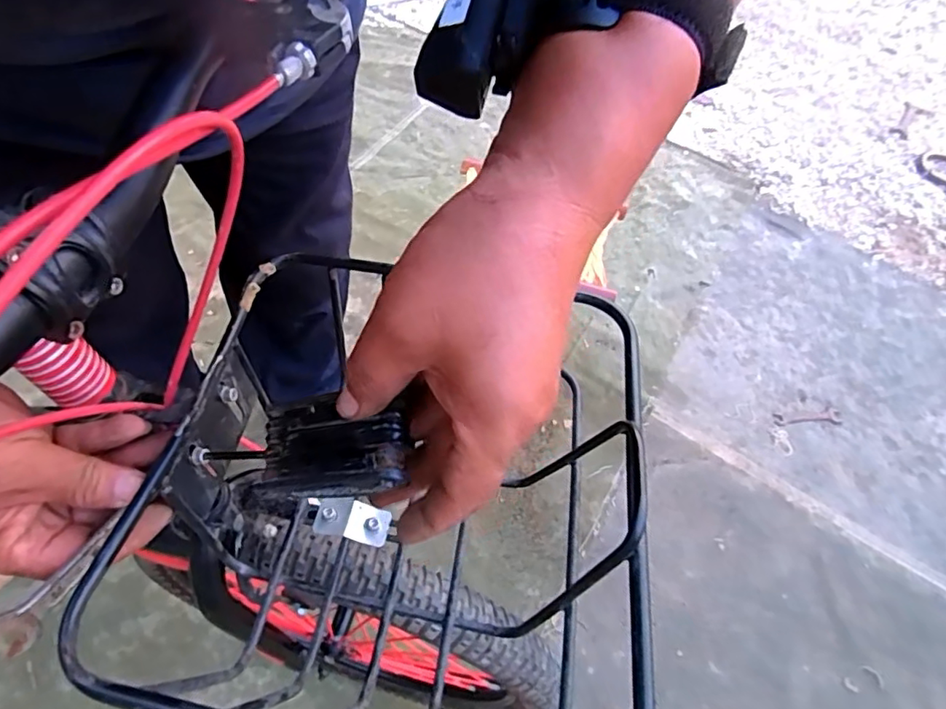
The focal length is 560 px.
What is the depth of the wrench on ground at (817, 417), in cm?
113.7
